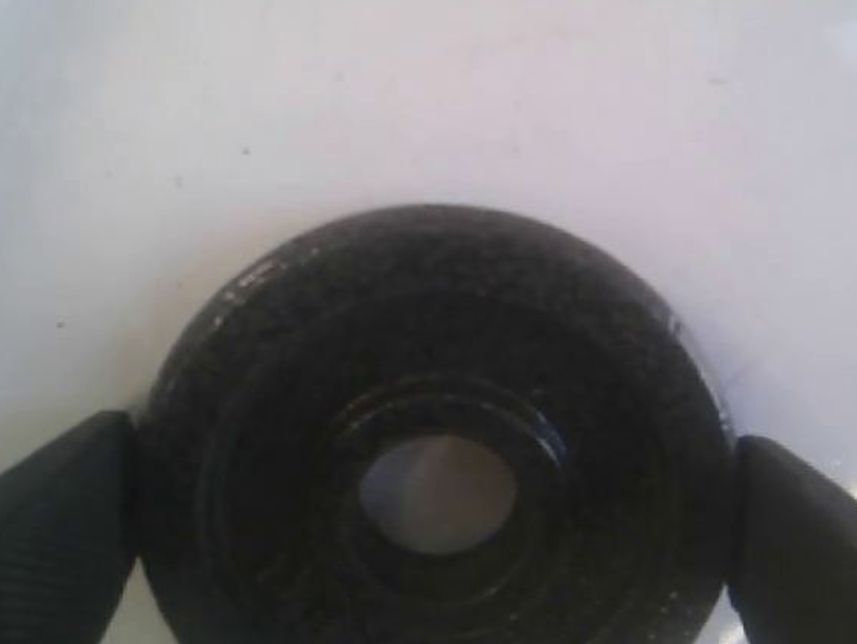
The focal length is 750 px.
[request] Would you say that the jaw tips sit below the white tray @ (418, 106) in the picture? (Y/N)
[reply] Y.
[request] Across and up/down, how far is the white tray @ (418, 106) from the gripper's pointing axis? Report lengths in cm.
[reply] Left: 0.3 centimetres, then up: 6.3 centimetres.
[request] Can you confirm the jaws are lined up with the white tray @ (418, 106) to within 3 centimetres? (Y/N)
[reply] N.
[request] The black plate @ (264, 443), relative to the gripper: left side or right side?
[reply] Left.
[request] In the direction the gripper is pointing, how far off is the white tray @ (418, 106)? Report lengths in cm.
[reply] About 0.8 centimetres.
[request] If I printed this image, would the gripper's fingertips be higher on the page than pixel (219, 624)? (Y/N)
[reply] Y.
